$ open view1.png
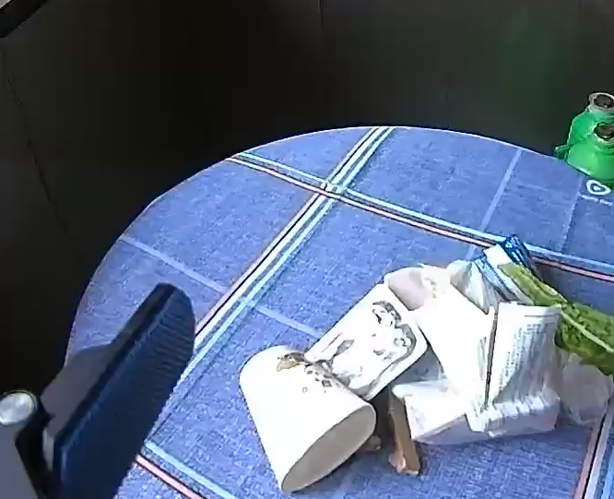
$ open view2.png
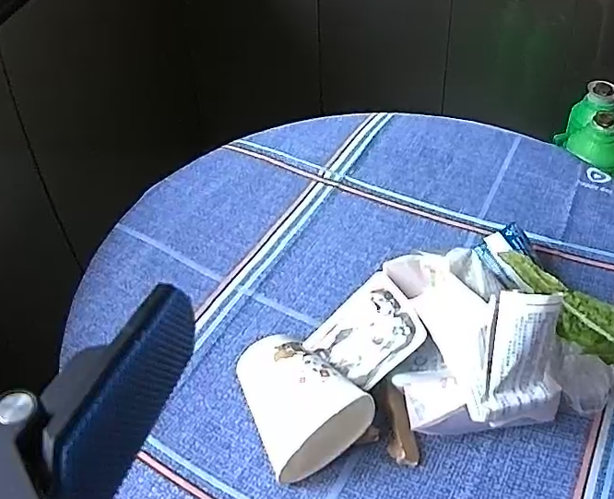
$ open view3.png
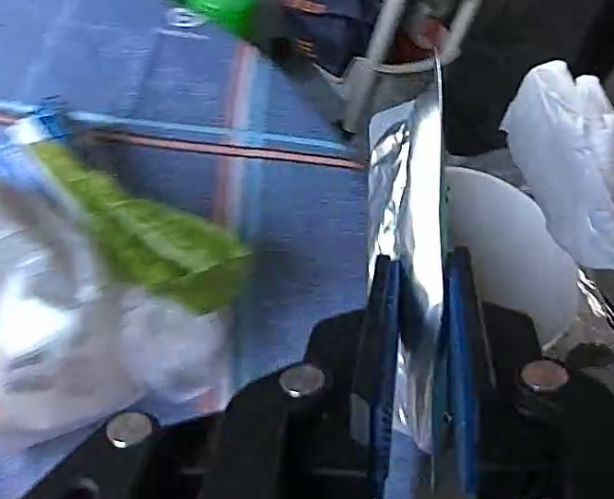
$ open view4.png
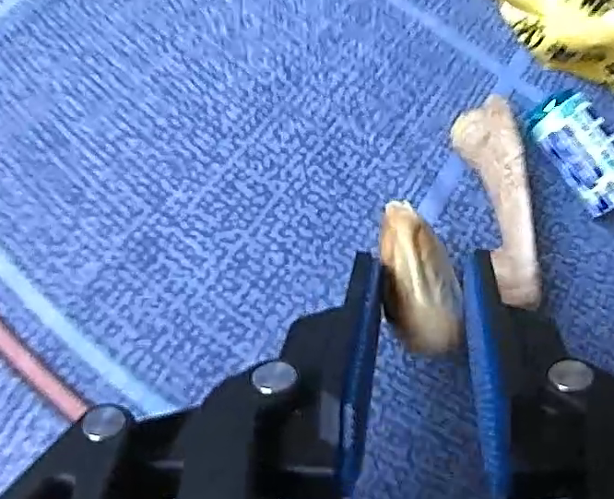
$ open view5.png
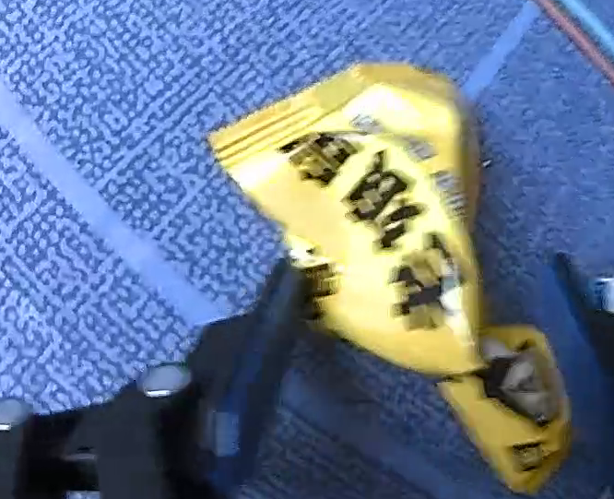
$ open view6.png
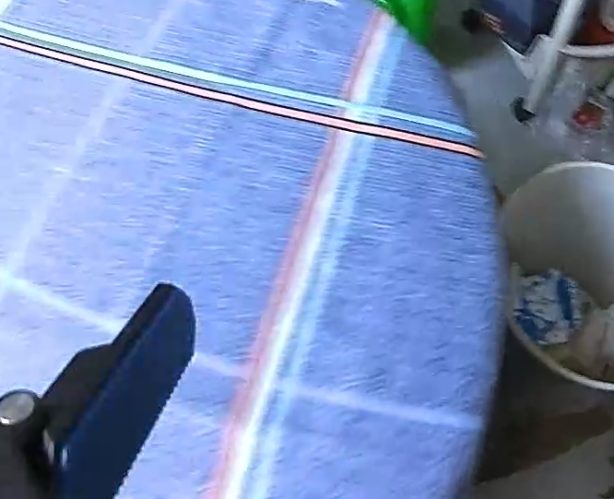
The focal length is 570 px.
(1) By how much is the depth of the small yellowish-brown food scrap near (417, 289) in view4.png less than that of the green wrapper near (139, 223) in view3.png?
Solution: 13.1 cm
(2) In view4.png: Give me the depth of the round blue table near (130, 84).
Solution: around 15.8 cm
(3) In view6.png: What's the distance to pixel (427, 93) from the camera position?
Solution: around 33.5 cm
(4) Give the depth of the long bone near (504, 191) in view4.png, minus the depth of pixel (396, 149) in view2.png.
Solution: -44.5 cm
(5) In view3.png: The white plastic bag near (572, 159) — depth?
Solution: around 16.1 cm
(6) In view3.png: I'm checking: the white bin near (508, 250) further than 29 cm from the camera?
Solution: yes
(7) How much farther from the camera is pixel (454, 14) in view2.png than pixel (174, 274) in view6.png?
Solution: 86.4 cm
